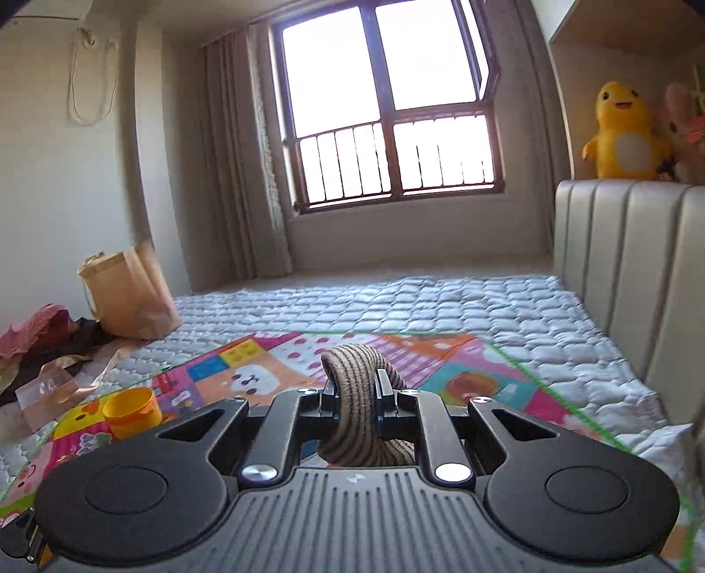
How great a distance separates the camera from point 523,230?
1.77m

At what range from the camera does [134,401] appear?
514mm

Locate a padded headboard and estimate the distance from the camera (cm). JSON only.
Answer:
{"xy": [635, 273], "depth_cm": 45.2}

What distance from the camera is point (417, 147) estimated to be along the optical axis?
1917 millimetres

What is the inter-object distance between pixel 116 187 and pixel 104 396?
139.7 centimetres

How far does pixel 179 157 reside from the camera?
1874 mm

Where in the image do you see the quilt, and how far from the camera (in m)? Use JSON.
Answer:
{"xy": [440, 370], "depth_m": 0.588}

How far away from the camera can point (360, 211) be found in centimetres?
206.0

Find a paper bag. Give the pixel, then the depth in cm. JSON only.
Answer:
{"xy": [128, 295], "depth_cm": 94.0}

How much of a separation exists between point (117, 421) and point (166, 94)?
7.172ft

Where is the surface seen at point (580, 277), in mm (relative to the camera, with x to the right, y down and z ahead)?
(612, -53, 752)

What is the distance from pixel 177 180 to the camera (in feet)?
6.14

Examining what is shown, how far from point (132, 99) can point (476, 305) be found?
214.0 centimetres

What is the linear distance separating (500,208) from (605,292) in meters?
1.33

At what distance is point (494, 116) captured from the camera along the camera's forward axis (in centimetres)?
161.6

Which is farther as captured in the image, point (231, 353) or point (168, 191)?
point (168, 191)

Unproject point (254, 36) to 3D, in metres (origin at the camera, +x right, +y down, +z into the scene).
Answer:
(-0.758, -1.923, 1.775)

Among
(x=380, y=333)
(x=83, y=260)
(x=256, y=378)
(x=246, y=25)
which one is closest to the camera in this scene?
(x=256, y=378)

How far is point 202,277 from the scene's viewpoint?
2.14 m

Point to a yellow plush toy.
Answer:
(621,132)

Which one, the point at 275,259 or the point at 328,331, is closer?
the point at 328,331
